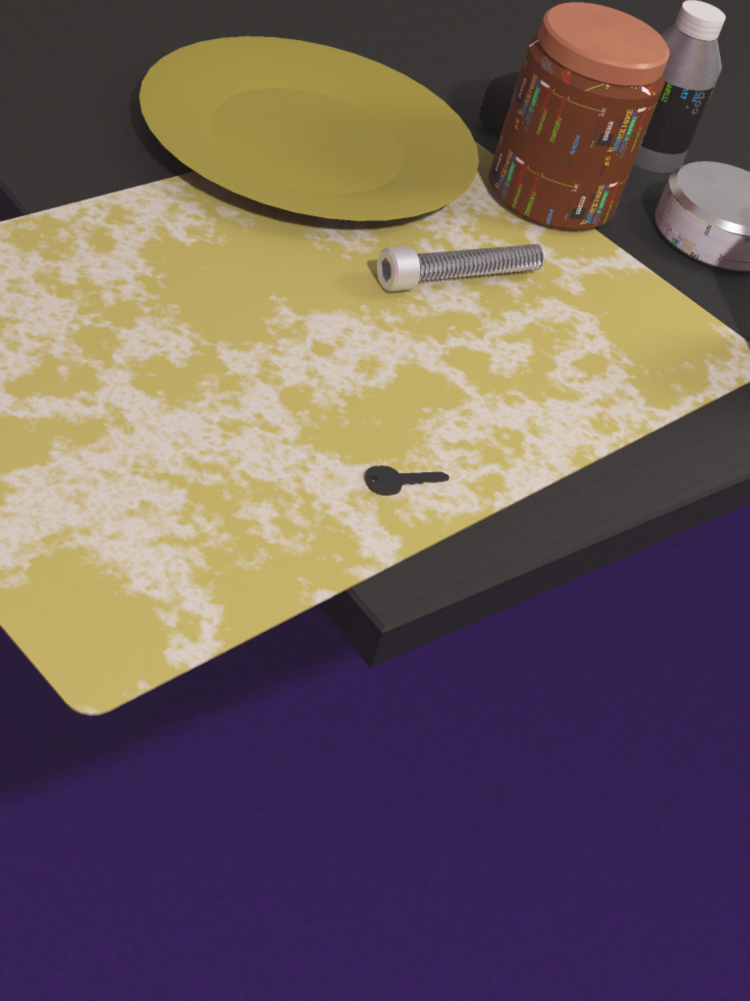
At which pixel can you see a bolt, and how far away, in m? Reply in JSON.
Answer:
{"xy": [452, 264], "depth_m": 0.864}

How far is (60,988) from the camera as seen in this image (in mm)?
1466

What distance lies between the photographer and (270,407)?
0.759m

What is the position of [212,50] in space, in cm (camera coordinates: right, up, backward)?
(-10.8, 30.0, -99.1)

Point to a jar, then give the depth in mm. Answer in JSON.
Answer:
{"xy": [578, 115], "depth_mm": 891}

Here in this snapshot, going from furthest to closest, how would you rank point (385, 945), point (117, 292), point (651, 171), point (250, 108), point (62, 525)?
point (385, 945), point (651, 171), point (250, 108), point (117, 292), point (62, 525)

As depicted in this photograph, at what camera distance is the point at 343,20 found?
1.104 meters

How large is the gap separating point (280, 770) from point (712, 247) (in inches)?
37.71

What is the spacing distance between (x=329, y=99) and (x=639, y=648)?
1162mm

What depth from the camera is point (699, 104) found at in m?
1.010

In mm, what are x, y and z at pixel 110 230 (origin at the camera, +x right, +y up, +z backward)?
(-149, 153, -840)

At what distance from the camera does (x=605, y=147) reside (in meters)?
0.906

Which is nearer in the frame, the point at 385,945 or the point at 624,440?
the point at 624,440

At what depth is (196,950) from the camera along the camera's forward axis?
1528 mm

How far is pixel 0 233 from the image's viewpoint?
2.674 ft

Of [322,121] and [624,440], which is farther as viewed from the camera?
[322,121]

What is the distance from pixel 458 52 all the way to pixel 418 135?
16.1 cm

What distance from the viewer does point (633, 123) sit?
902 mm

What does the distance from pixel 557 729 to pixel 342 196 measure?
1087mm
